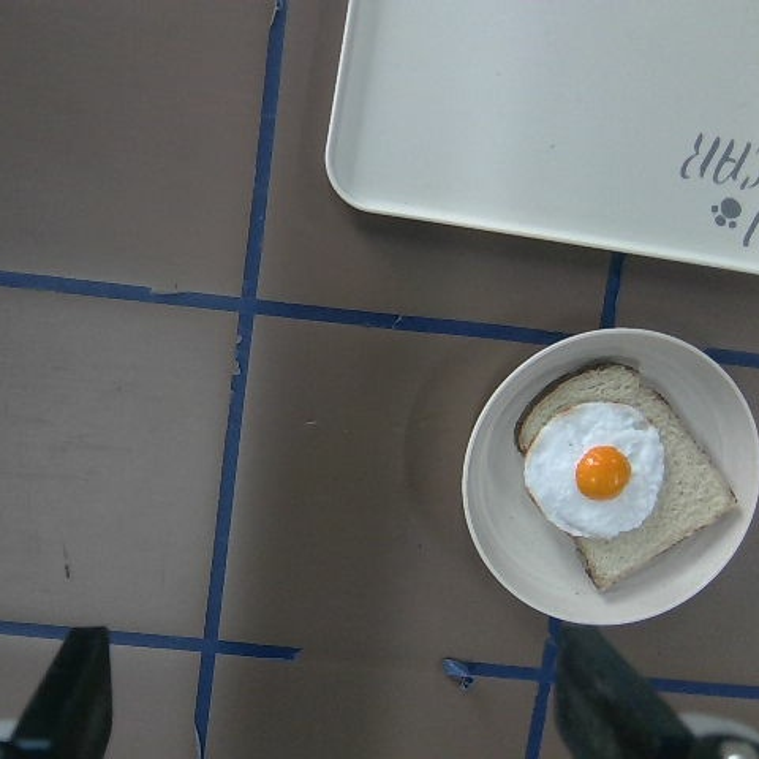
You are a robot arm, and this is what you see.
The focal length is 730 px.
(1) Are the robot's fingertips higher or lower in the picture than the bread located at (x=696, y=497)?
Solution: Lower
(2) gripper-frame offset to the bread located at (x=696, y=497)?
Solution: Right: 27.2 cm, down: 5.4 cm and forward: 32.2 cm
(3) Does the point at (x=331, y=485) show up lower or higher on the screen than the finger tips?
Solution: Higher
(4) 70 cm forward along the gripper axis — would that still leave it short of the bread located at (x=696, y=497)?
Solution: No
